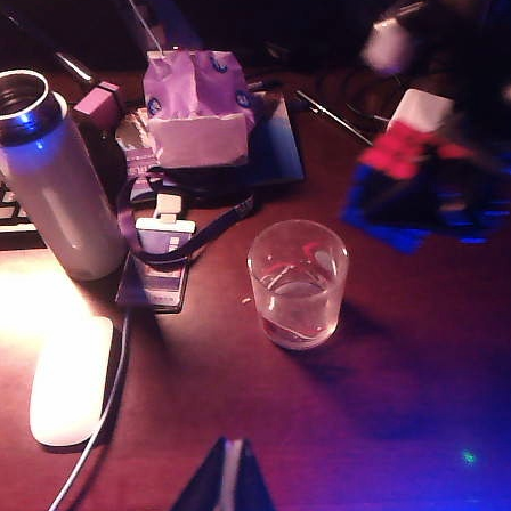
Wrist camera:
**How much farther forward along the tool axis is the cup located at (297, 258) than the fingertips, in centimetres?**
33.1 cm.

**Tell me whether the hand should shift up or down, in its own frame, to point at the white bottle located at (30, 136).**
Down.

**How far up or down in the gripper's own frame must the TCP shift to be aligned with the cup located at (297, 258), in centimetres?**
Down by 15.9 cm.

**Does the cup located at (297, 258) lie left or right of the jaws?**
Right.

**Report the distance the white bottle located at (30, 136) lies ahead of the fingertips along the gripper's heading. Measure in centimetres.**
29.6 cm.

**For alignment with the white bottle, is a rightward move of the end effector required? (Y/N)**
N.

